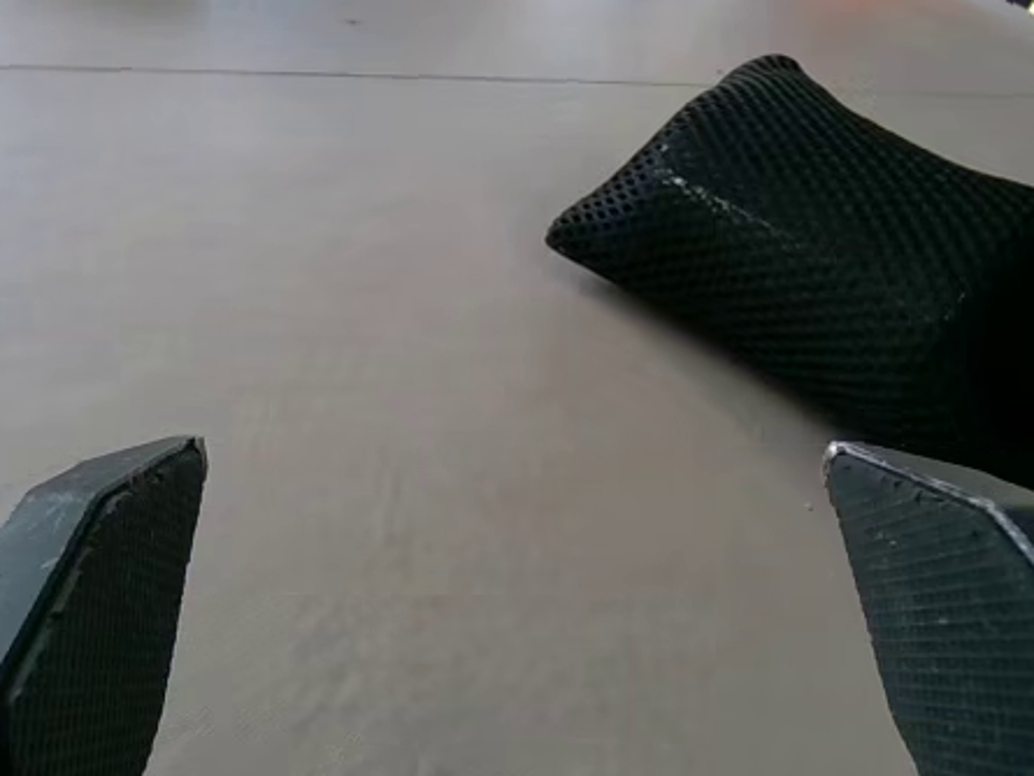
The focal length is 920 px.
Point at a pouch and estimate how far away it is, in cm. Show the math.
Pixel: (860, 279)
Edges: (814, 405), (944, 158)
Span in pixels = sqrt((944 - 814)^2 + (405 - 158)^2) = 279 px
Actual span ≈ 6.3 cm
Distance = focal length * actual span / span in pixels = 920 * 6.3 / 279 = 20.8 cm
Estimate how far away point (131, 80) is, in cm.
24.6
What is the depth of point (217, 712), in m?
0.12
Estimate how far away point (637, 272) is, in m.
0.23
